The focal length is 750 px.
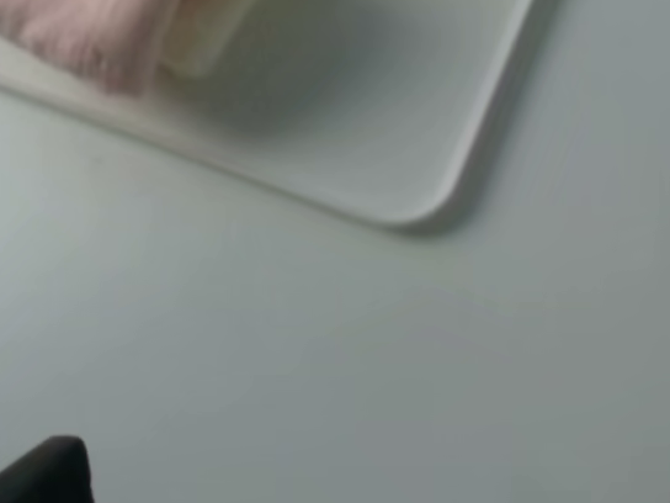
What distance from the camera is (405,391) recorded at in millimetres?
360

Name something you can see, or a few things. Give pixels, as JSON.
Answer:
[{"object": "cream towel", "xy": [213, 25]}]

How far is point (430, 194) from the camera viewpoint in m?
0.380

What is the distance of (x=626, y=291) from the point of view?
0.365 metres

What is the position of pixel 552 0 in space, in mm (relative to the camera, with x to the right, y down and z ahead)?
(114, -131, 395)

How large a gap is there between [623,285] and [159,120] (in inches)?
9.78

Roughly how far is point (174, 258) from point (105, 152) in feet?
0.217

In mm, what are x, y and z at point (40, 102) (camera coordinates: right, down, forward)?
(-152, -76, 397)

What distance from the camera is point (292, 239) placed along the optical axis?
0.378 metres

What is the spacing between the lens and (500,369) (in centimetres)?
36.0

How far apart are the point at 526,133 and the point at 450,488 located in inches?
7.09

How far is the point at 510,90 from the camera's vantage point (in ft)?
1.272

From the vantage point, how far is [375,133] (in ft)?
1.271

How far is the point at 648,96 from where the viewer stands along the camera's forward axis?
38.3cm

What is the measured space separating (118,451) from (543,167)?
25.1 cm
